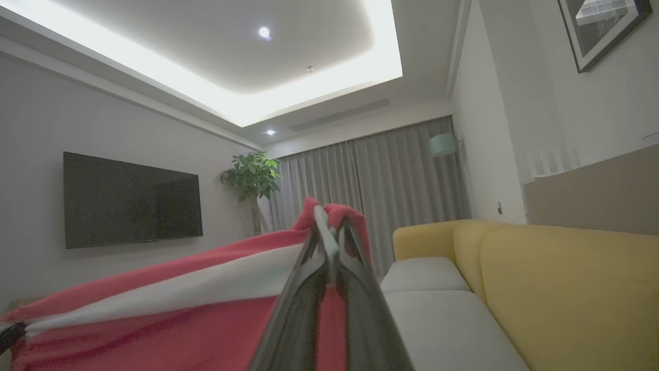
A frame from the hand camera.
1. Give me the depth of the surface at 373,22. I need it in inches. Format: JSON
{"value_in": 87.1}
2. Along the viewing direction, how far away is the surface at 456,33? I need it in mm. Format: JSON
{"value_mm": 2198}
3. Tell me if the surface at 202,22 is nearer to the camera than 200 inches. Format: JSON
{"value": true}
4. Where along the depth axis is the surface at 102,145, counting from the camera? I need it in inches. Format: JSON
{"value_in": 84.8}
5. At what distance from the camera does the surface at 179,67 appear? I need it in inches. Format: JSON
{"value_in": 99.8}
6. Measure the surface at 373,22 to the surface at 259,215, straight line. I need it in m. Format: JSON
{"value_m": 2.706}
